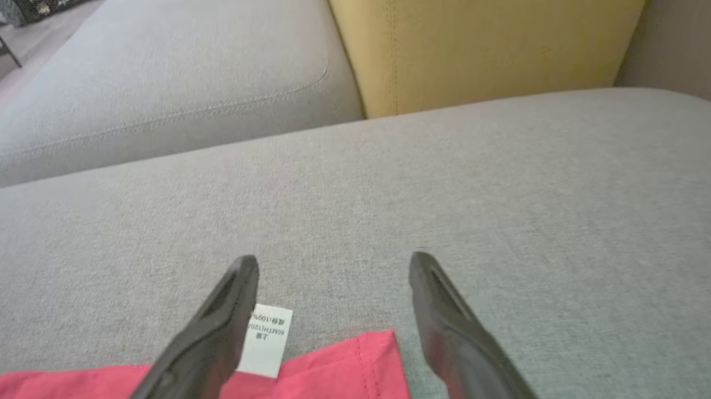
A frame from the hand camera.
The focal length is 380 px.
1. How far away does the yellow cushion at <488, 7> sit from the point where this was shot (m)?
0.403 m.
2. How far away does the spot at <107, 40> sit from the point where this was shot (m)?
0.626 m.
3. How far away does the spot at <379, 302> sit from the point where this was shot (m)?
0.193 m.
4. How far away does the spot at <12, 279> sit from the point where this was shot (m)?
0.232 m.
5. How far away does the spot at <313, 143> sit from the point where this was shot (m)?
0.331 m.
6. How far away does the spot at <556, 14> sit from the point where this was shot (m)?
0.417 m.
